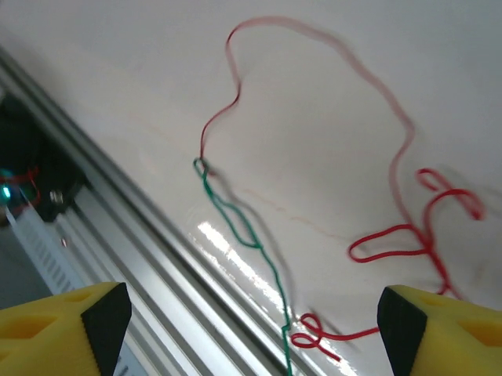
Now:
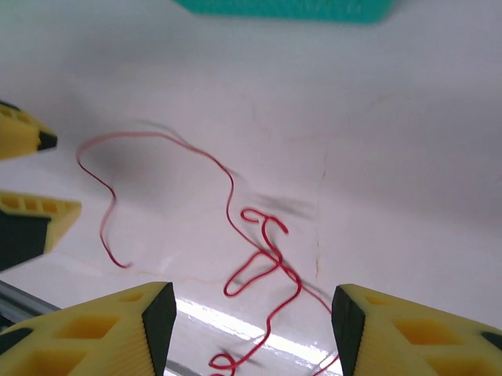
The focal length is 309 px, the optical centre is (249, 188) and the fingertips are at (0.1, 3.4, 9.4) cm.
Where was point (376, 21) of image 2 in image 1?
out of view
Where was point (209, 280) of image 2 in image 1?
[328, 232]
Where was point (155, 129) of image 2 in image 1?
[329, 33]
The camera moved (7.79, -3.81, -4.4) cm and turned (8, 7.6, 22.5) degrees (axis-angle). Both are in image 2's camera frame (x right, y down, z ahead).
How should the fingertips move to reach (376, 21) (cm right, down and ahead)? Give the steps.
Same point in image 1: out of view, so can't triangulate
Estimated depth ≈ 25.0 cm
Right of the camera ≈ 10.4 cm
Down from the camera ≈ -13.7 cm
Offset = (right, down, depth) - fingertips = (10.4, -13.7, 25.0) - (0.1, 3.4, 9.4) = (10.3, -17.1, 15.6) cm
Is that point where the fingertips would close? no
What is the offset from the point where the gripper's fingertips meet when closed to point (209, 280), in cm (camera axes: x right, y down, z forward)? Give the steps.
Same point in image 1: (328, 232)
Lens distortion: small
Corrected for the turn = (328, 232) rotated by (-8, -7.6, -22.5) degrees = (307, 248)
Disparity in x = 307 - 209 = 98 px
Pixels from centre = 307 - 249 = 58 px
Depth = (focal length × move right - pixels from centre × move ahead) / disparity = (309 × 7.79 - 58 × (-4.4)) / 98 = (2407.11 - (-255.2)) / 98 = 2662.31 / 98 = 27.2 cm
Right of the camera ≈ -3.6 cm
Down from the camera ≈ 8.2 cm
Offset = (right, down, depth) - fingertips = (-3.6, 8.2, 27.2) - (0.1, 3.4, 9.4) = (-3.7, 4.8, 17.8) cm
Is that point where the fingertips would close? no
